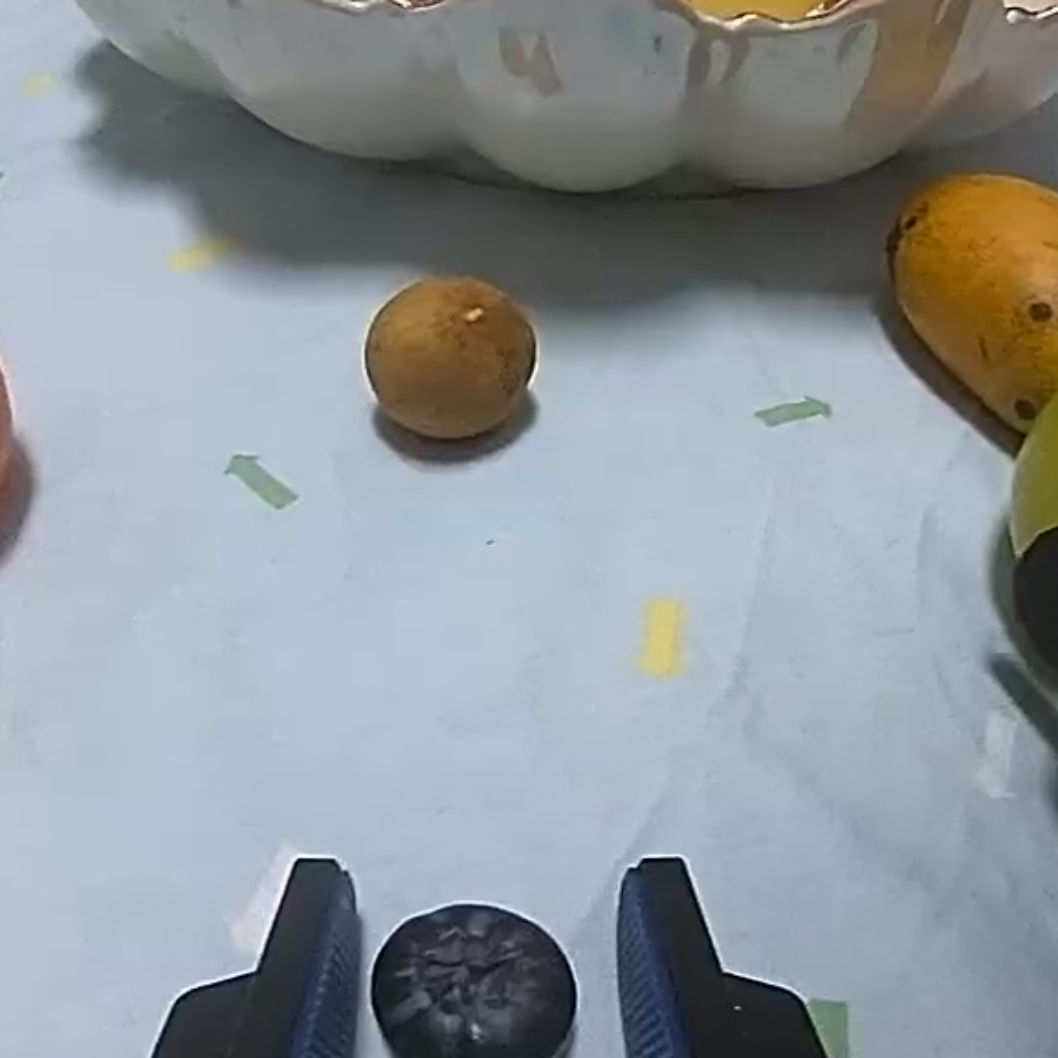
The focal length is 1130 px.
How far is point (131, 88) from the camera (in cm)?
26.1
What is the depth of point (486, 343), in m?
0.168
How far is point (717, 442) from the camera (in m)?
0.180
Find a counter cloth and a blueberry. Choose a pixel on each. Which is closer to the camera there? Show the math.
Counter cloth: at (134, 758), depth ≈ 14.0 cm
Blueberry: at (473, 1000), depth ≈ 11.0 cm
Comparison: 11.0 < 14.0
Closer: blueberry
